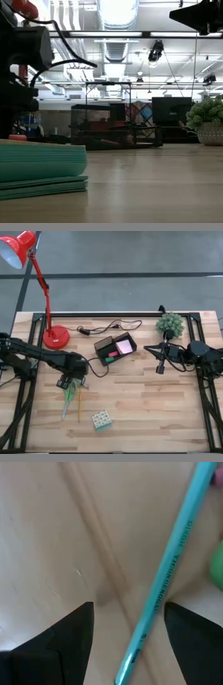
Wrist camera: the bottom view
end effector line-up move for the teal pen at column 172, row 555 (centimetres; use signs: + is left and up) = -1.9, 3.2
